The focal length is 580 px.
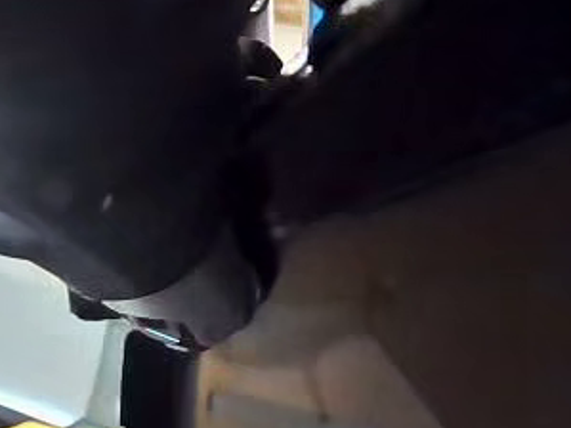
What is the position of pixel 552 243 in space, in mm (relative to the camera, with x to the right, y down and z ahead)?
(33, 4, 74)

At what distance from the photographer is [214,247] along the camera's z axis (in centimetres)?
8.3

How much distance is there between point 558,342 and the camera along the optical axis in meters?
0.075

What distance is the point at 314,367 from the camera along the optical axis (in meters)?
0.093

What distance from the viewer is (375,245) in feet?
0.281

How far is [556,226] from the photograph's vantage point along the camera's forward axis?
0.242 feet

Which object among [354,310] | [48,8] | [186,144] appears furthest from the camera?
[354,310]

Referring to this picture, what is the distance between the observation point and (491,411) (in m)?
0.080

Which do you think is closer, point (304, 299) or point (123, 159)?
point (123, 159)

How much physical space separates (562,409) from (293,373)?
39mm

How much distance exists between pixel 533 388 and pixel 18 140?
0.069m

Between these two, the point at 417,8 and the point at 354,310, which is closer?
the point at 417,8

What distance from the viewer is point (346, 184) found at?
3.23 inches

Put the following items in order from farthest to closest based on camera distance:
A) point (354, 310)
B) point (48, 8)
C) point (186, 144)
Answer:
point (354, 310), point (186, 144), point (48, 8)

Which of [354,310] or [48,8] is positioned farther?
[354,310]

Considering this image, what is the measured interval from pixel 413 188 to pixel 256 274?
28 mm

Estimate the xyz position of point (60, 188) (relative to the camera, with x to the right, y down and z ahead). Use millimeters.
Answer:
(-21, -2, 54)

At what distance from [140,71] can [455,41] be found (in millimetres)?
34

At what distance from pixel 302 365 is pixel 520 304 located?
0.034 meters

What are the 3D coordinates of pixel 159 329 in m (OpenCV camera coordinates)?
(-0.022, 0.020, 0.098)

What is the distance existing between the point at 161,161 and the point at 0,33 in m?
0.022

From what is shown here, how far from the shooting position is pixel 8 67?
44 millimetres

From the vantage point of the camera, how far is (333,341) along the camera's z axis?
92 millimetres
